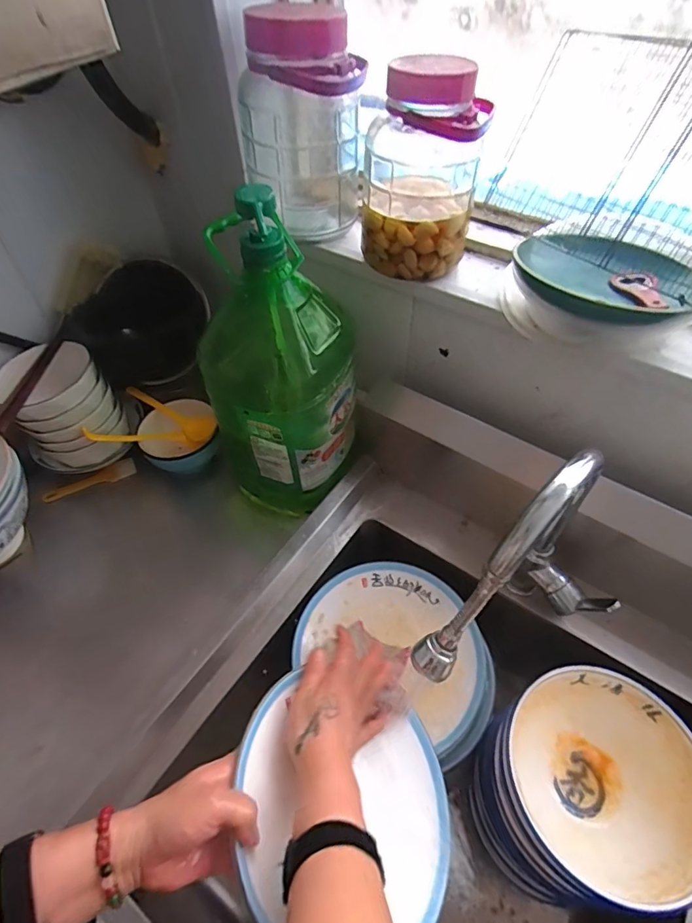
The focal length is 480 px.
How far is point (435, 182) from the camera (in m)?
0.52
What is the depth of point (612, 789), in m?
0.47
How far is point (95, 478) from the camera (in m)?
0.82
